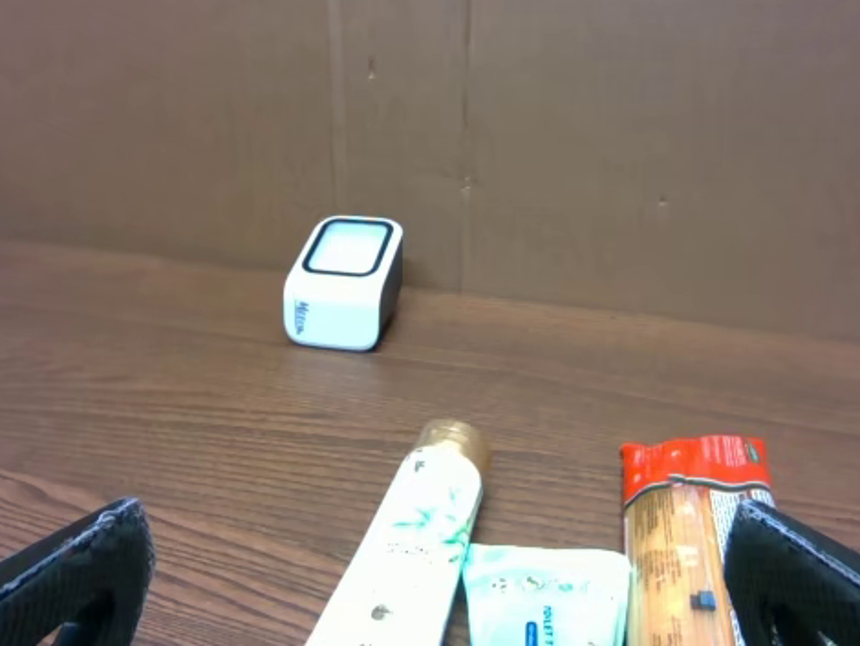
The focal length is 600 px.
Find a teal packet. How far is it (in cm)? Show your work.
Position in the image: (544, 593)
Endpoints: (467, 594), (626, 594)
Apparent span = 626 − 467 = 159 px
True span ≈ 7.4 cm
Depth = focal length × true span ÷ apparent span = 600 × 7.4 ÷ 159 = 27.9 cm
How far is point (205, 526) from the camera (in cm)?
34.1
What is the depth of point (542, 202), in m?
0.596
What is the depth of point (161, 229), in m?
0.757
